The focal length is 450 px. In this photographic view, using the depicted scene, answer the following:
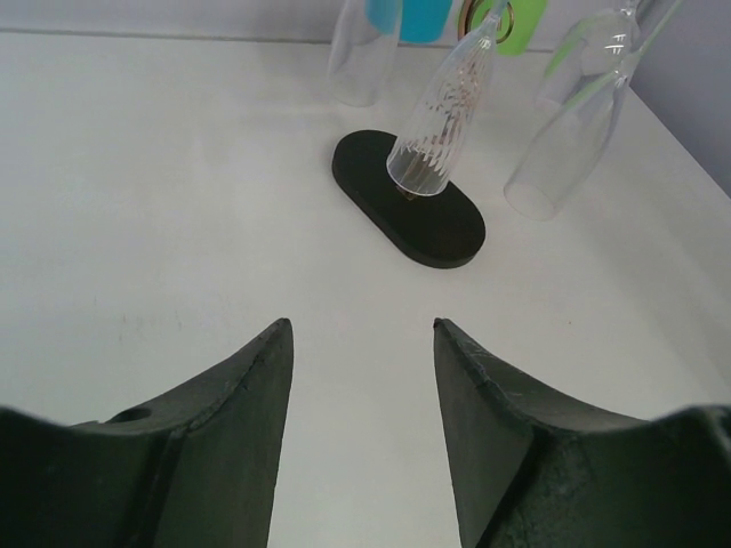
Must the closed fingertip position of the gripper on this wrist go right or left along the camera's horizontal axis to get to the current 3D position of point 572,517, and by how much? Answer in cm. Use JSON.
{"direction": "right", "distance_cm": 2.9}

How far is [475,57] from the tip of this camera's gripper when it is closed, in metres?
0.219

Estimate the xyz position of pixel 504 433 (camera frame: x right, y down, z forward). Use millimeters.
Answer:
(23, 27, 75)

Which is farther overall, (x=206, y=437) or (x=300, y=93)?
(x=300, y=93)

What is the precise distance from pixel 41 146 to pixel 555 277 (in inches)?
23.42

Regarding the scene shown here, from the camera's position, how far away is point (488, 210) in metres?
0.572

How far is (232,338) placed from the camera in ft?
1.325

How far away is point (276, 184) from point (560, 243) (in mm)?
363

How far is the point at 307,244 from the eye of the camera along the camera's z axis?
0.478m

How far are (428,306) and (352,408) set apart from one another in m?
0.139

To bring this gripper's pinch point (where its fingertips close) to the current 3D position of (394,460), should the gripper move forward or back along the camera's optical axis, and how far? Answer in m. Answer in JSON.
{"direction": "forward", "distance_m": 0.229}

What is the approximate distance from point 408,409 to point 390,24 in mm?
339

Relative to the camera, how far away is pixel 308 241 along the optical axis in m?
0.481

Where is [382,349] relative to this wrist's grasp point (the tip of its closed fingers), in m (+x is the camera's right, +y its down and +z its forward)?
(0.015, 0.054, 0.282)

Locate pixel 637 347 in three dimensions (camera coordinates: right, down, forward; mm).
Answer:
(310, 84, 508)

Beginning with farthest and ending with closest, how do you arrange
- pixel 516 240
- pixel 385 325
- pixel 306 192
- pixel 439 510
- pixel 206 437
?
pixel 516 240 > pixel 306 192 > pixel 385 325 > pixel 439 510 > pixel 206 437

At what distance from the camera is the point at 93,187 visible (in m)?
0.455

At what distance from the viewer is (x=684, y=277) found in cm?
59.1

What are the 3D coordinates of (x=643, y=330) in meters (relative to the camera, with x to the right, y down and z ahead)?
(0.327, 0.066, 0.524)

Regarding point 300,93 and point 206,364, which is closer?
point 206,364

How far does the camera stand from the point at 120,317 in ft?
1.279

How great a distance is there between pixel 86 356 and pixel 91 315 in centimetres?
3.8

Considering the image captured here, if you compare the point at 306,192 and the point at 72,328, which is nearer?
the point at 72,328

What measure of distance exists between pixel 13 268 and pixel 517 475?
0.470 m

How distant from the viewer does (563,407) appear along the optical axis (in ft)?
0.250

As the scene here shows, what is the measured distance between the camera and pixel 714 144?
0.789 m

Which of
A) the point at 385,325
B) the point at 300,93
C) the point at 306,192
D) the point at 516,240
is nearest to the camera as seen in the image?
the point at 385,325
